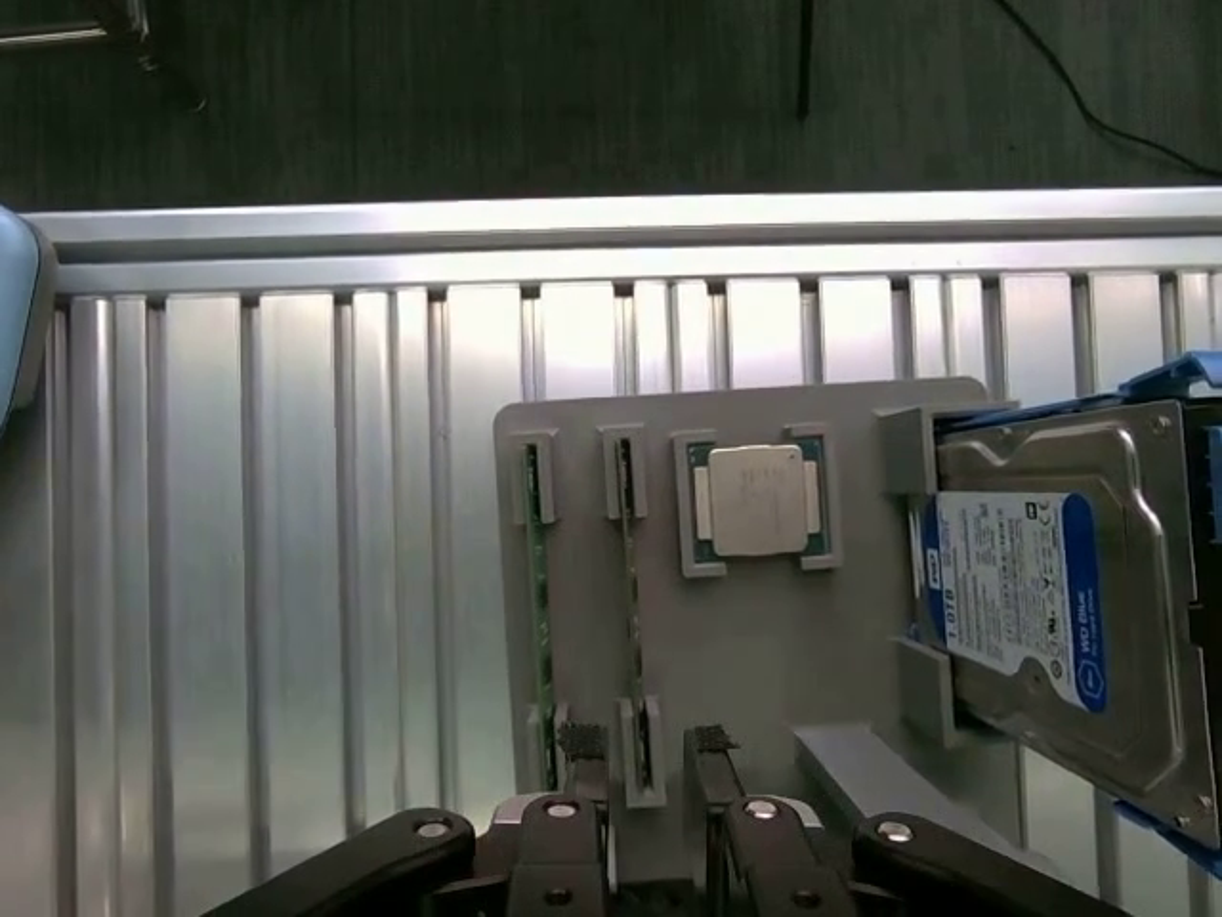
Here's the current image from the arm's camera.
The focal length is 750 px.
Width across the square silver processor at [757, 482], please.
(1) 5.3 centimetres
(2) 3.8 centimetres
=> (2)
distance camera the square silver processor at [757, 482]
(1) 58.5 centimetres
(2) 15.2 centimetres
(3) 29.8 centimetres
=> (3)
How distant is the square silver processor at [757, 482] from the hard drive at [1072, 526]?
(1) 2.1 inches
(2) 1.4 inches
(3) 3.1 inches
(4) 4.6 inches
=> (4)
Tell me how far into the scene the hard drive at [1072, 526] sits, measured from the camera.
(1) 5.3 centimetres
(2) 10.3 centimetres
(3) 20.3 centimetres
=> (3)
